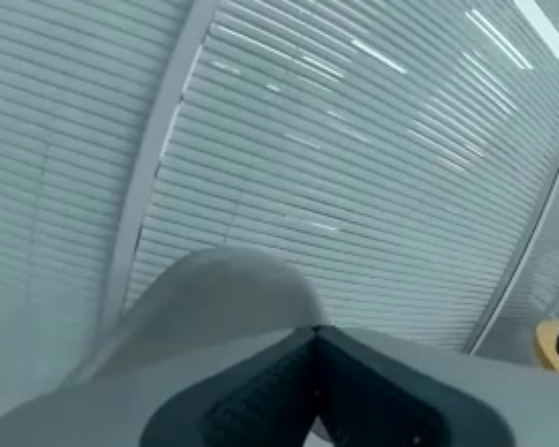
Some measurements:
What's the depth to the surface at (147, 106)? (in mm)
453 mm
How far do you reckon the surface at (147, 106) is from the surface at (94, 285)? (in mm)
344 mm
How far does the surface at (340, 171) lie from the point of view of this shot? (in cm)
58.2 cm
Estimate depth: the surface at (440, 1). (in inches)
19.1 in
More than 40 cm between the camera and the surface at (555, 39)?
yep
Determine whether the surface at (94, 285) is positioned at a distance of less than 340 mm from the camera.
nope
